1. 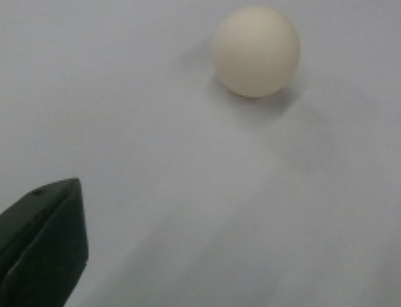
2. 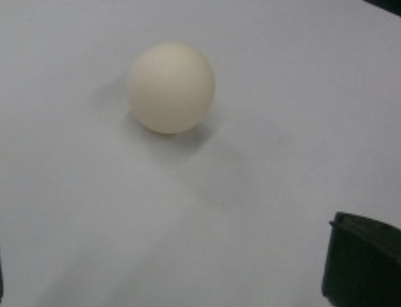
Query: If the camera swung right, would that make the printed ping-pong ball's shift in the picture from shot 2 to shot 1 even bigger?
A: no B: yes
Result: A
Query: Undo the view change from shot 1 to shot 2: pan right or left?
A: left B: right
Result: A
